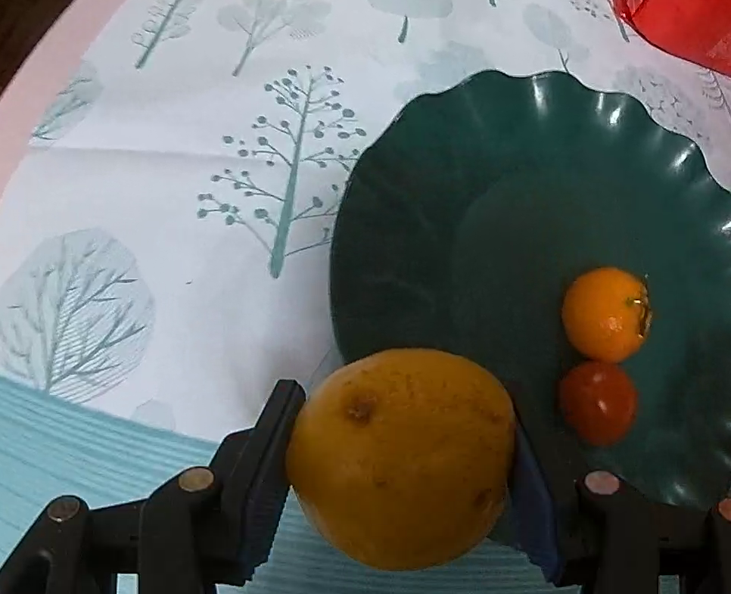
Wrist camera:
How far away does the spot at pixel [409, 40] sit from the point where this was shot?
A. 26.3 cm B. 57.0 cm
A. 26.3 cm
How far away does the spot at pixel [122, 222] sit from the point where this was shot?
A. 11.8 cm B. 36.8 cm C. 65.1 cm D. 20.8 cm
D. 20.8 cm
How far away does the spot at pixel [168, 287] sit from the point where this was shot?
A. 19.9 cm B. 12.8 cm
A. 19.9 cm
How far away does the spot at pixel [222, 236] sit from the point where this was shot?
A. 20.9 cm B. 39.4 cm C. 5.9 cm D. 11.1 cm
A. 20.9 cm
How far away does the spot at pixel [641, 488] sit from the point where this was shot?
A. 16.9 cm B. 30.4 cm
A. 16.9 cm
